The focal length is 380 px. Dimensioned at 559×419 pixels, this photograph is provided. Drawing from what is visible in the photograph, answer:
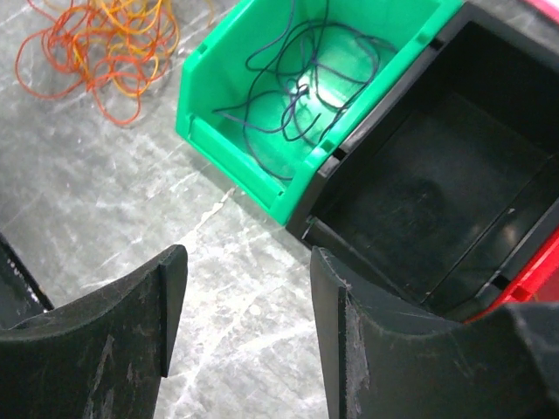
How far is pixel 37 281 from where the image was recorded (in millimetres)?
339

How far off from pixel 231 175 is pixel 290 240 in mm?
71

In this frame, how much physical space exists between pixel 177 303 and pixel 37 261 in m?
0.286

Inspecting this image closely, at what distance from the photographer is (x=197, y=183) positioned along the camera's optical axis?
32.8cm

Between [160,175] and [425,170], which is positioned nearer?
[425,170]

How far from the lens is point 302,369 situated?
0.289 metres

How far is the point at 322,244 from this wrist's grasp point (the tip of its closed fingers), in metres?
0.121

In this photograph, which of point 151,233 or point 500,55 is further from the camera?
point 151,233

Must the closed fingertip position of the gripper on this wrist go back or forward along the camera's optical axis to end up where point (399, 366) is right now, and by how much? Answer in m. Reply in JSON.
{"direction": "back", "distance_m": 0.096}

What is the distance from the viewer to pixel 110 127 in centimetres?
35.3

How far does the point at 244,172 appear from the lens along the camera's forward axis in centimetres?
27.9

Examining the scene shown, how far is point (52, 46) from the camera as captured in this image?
0.381 meters

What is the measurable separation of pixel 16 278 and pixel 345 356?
36.8 centimetres

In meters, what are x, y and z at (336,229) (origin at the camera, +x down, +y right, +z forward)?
(0.015, 0.044, 0.300)

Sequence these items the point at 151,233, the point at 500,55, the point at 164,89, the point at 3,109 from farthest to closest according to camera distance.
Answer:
the point at 3,109 → the point at 164,89 → the point at 151,233 → the point at 500,55

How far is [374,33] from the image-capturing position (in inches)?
12.19

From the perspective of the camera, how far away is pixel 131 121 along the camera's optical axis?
1.148 ft

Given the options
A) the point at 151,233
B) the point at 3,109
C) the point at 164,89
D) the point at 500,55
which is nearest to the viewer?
the point at 500,55

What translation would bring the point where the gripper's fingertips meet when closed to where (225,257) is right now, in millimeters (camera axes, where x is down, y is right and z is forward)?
(22, -32, 164)

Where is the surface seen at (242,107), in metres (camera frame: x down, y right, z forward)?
(-0.089, -0.033, 0.330)

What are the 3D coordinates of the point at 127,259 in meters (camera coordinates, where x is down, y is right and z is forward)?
(0.044, -0.134, 0.327)

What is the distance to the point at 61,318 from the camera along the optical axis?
2.99 inches

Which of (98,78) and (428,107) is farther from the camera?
(98,78)

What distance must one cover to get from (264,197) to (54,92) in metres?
0.260

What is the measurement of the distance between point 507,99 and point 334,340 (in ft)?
0.809

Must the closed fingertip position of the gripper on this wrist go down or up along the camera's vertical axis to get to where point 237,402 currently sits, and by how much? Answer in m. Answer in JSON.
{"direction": "down", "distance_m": 0.132}

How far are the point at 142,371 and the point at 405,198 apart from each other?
0.808 ft
